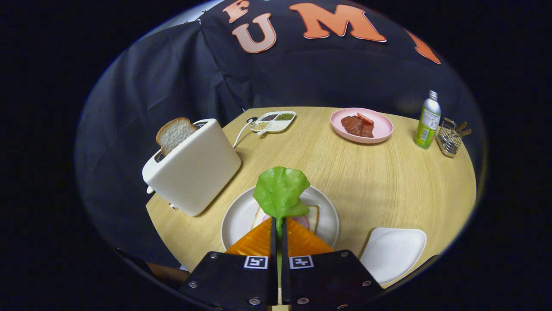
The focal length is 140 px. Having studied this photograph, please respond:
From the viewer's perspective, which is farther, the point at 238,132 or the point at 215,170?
the point at 238,132

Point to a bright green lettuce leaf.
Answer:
(280, 192)

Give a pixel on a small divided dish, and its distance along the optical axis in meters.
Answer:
(274, 122), 0.506 meters

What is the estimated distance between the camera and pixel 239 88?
2.814ft

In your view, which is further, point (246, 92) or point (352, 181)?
point (246, 92)

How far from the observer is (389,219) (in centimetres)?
17.4

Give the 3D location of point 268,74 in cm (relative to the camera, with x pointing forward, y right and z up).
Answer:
(67.3, -7.0, 57.8)

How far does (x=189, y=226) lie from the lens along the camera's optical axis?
25.4cm

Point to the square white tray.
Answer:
(392, 252)

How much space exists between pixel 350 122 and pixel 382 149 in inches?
5.39

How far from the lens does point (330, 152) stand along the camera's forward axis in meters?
0.34

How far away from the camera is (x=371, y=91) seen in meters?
0.44

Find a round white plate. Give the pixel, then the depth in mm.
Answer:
(236, 216), 233 mm

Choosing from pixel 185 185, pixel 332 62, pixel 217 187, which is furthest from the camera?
pixel 332 62

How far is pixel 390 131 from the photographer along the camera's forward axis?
307 mm

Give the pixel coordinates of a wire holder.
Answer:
[450, 138]

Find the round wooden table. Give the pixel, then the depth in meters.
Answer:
(388,181), 0.229 meters

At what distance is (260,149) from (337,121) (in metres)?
0.27

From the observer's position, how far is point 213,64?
678 mm

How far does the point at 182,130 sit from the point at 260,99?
2.553 ft

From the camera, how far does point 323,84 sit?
55.5 cm

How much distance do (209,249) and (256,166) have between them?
26.0cm

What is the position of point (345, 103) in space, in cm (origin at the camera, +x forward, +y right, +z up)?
(56.6, 30.6, 31.2)
